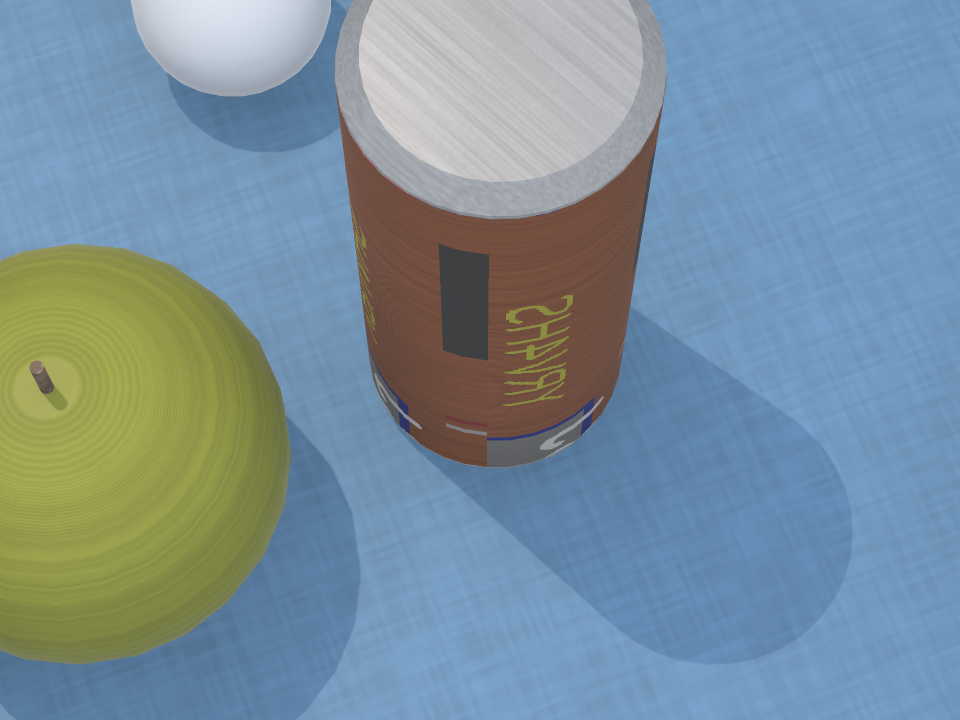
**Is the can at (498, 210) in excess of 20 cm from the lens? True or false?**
True

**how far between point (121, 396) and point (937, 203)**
19.2 cm

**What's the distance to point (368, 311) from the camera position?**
44.0 cm

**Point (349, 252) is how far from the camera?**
49.9 cm

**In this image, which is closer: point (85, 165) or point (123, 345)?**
Point (123, 345)

